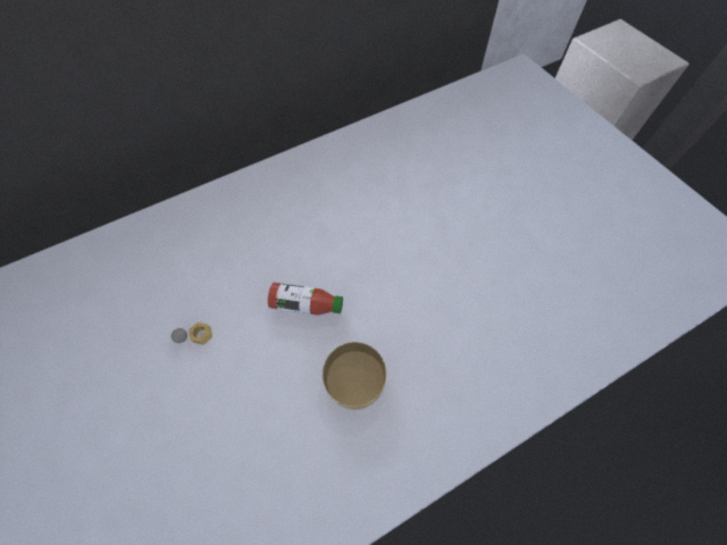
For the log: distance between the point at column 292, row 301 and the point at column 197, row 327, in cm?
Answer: about 17.2 cm
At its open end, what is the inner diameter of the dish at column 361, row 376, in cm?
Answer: about 9.6 cm
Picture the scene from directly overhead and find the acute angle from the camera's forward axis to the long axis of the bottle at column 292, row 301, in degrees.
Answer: about 78 deg
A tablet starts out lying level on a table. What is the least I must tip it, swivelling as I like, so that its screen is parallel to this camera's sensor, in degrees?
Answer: about 28 deg
